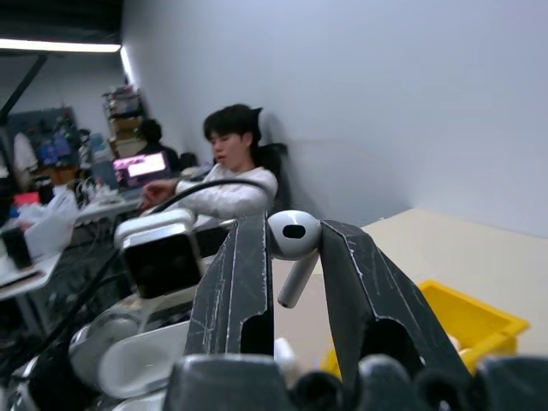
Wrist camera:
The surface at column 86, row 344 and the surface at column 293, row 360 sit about 238 mm from each other.
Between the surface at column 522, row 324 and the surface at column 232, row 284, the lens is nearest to the surface at column 232, row 284.
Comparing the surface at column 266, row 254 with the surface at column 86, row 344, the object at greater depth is the surface at column 86, row 344.
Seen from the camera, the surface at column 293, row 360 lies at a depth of 410 mm.
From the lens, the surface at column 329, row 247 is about 93 mm away.
